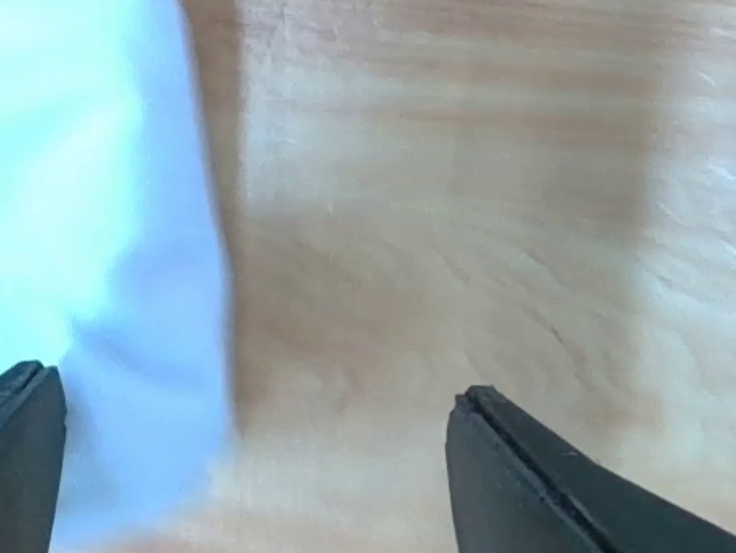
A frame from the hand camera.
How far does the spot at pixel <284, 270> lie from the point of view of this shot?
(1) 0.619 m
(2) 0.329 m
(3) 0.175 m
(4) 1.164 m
(3)
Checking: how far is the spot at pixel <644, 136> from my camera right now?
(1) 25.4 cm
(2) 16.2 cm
(2)
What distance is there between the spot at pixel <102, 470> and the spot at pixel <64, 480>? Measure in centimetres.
0.6 cm
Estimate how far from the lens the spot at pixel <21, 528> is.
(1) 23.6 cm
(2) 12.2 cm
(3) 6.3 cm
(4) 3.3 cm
(2)
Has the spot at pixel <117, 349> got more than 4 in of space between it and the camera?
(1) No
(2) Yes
(2)
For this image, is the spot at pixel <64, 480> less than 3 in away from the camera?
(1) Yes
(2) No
(2)
